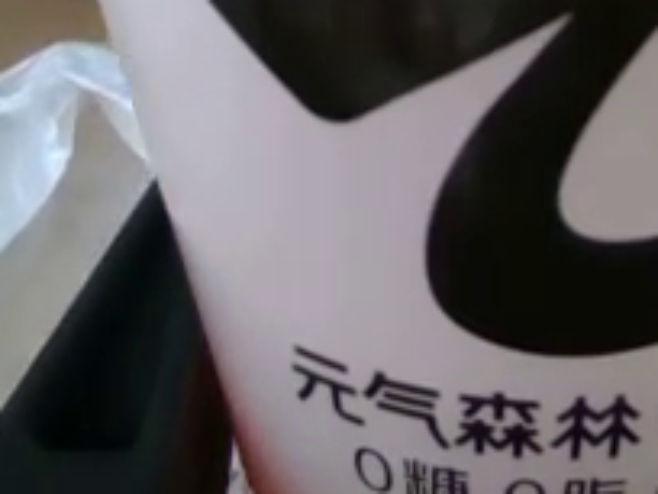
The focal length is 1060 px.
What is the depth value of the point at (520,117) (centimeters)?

Approximately 5.8 cm.

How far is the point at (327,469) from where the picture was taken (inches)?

Approximately 3.3 in.

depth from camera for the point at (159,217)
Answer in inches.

Approximately 4.0 in.

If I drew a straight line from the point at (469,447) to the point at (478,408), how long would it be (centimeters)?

Approximately 0.4 cm.

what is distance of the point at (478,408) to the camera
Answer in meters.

Approximately 0.073 m.

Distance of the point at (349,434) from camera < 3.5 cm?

No.

